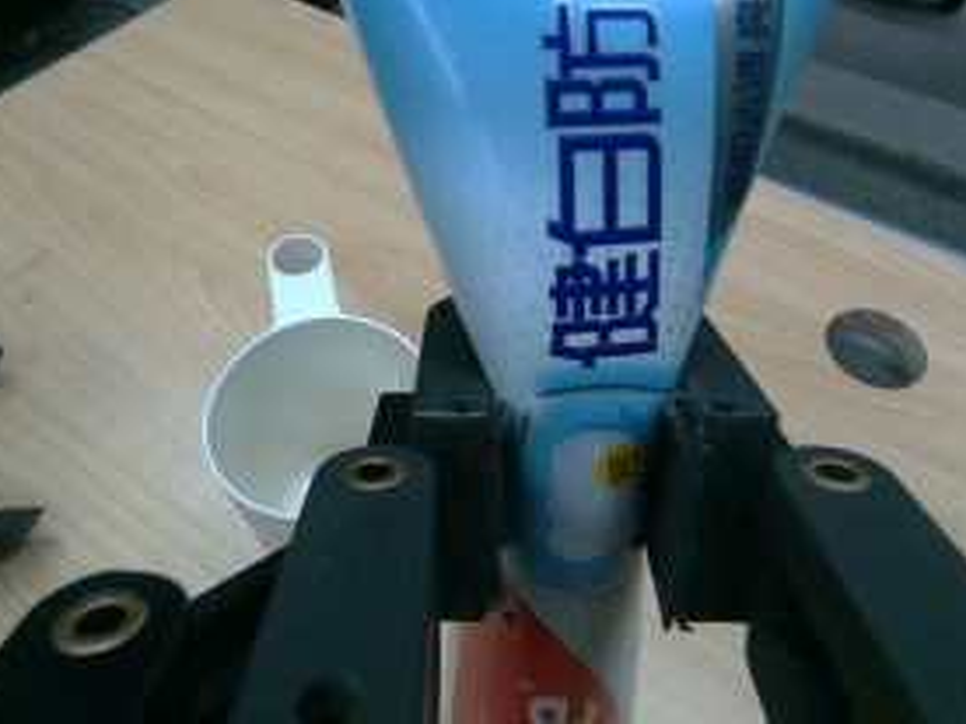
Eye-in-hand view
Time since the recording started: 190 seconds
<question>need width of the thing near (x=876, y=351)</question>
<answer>4.9 centimetres</answer>
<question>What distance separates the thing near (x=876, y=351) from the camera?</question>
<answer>39.1 centimetres</answer>
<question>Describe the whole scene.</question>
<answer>A black gripper holds a blue, white and red tube with dark blue Chinese characters on it. Behind it, a white cup with a looped handle stands on a light wood-grain table. The table has a round hole on the right, and a grey surface can be seen beyond its edge.</answer>
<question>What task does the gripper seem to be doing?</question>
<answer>Holding a toothpaste tube</answer>
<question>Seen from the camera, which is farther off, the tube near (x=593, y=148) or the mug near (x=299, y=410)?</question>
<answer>the mug</answer>
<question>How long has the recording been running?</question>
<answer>The recording has been running for 190 seconds.</answer>
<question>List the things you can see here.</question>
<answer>I can see a black gripper, a blue, white and red tube, a white cup, and a wood-grain table with a round hole in it.</answer>
